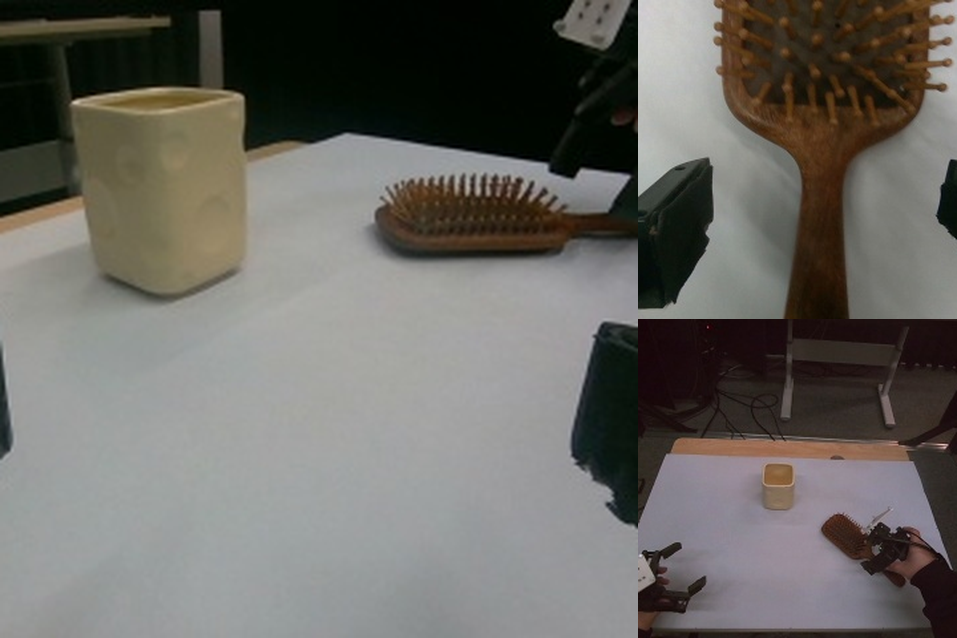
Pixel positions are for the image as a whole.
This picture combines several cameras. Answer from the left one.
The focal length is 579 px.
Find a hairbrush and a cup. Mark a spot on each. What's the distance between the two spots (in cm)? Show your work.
Hairbrush: pixel (471, 218), depth ~ 39.7 cm
Cup: pixel (163, 187), depth ~ 31.3 cm
Gap across the image ~ 20.2 cm
Depth gap = 39.7 - 31.3 = 8.4 cm
Total distance = sqrt(gap across the image**2 + depth gap**2) = sqrt(20.2**2 + 8.4**2) = 21.9 cm
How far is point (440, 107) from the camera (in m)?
1.188
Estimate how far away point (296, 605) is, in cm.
17.3
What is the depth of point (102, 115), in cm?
31.0
